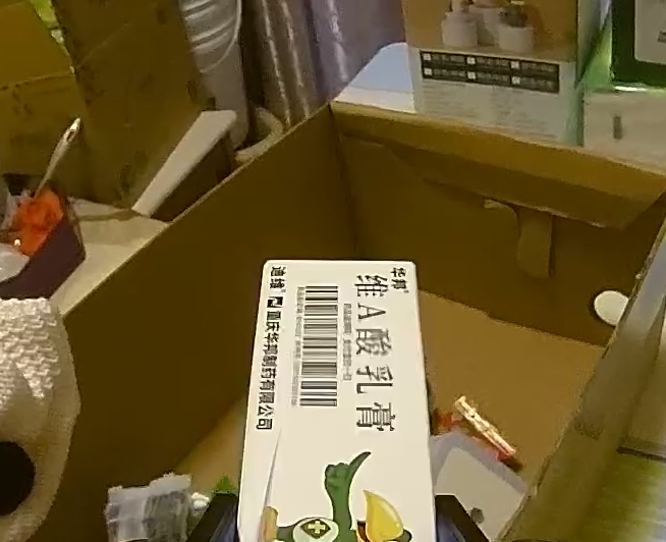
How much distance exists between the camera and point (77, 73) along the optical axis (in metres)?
1.118

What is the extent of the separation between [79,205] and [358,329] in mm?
1138

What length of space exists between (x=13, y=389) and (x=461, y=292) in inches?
13.49

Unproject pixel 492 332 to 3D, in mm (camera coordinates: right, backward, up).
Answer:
(97, -458, -37)

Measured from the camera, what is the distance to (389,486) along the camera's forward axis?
0.132m

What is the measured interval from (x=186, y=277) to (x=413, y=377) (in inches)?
9.94

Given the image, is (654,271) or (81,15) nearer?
(654,271)

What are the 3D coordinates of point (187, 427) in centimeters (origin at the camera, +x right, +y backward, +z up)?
(-8.1, -41.2, -8.6)

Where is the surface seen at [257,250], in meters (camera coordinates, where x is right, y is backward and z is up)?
(-0.043, -0.429, 0.012)

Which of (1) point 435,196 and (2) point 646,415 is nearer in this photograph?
(2) point 646,415

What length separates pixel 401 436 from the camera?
0.460 ft

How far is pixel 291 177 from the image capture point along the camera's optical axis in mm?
437

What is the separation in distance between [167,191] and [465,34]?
87.1 cm

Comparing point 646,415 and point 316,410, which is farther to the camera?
point 646,415

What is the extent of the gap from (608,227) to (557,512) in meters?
0.169

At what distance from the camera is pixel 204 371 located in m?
0.414

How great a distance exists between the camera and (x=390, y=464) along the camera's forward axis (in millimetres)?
135

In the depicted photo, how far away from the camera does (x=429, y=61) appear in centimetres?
57.7

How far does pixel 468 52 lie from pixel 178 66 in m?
1.002

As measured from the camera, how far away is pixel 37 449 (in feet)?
0.587

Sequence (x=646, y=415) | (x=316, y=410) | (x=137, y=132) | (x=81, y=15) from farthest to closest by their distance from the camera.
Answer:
(x=137, y=132)
(x=81, y=15)
(x=646, y=415)
(x=316, y=410)

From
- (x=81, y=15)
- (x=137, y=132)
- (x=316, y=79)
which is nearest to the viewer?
(x=81, y=15)

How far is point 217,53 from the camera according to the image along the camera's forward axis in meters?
1.545
